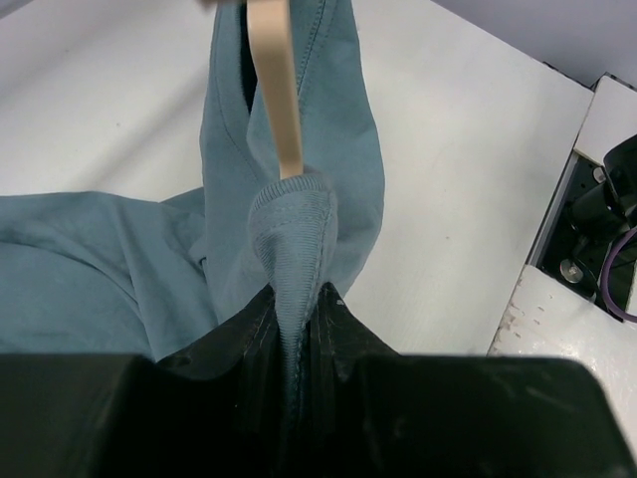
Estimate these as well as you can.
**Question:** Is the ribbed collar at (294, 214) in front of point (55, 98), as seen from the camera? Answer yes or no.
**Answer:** Yes.

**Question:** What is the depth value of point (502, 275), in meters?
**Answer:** Around 0.444 m.

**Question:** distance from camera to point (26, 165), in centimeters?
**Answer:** Around 40.7 cm.

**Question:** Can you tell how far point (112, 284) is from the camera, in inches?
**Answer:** Around 13.8 in.

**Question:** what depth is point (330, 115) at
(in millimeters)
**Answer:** Around 179 mm.

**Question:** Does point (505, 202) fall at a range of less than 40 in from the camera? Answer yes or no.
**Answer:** Yes.

